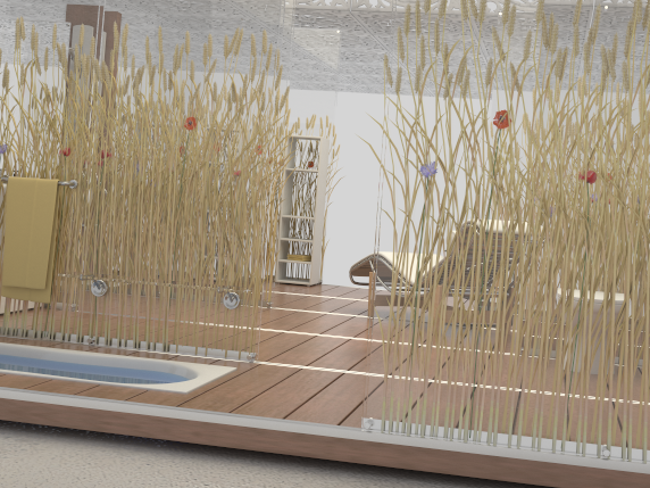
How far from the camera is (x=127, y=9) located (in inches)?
211

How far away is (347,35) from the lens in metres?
11.7

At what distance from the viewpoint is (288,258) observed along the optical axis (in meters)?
10.1

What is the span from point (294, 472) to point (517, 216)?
127 centimetres

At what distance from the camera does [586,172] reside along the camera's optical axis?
363cm

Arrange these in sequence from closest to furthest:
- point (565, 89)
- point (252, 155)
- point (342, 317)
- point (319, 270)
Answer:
point (565, 89) → point (252, 155) → point (342, 317) → point (319, 270)

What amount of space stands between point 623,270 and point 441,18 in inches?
45.1

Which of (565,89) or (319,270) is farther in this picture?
(319,270)

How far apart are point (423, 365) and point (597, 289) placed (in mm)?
699

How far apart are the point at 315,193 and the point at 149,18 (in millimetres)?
5076

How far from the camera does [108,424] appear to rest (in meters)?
4.09

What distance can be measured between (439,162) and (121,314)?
2.33 meters

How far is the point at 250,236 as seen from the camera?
523cm

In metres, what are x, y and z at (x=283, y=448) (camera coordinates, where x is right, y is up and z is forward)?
(-0.16, -0.78, 3.94)

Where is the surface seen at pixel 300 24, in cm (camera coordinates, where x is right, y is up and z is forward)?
(-28, 245, 1114)

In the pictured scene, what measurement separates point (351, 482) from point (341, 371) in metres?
1.45

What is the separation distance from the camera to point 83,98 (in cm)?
541

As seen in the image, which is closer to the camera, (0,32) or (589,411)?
(589,411)

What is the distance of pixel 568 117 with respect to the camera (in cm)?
364

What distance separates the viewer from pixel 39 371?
16.0ft

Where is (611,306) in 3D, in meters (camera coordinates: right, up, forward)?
(1.04, -0.23, 3.63)

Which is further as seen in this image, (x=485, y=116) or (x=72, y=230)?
(x=72, y=230)

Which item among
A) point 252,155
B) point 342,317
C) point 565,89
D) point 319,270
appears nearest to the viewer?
point 565,89
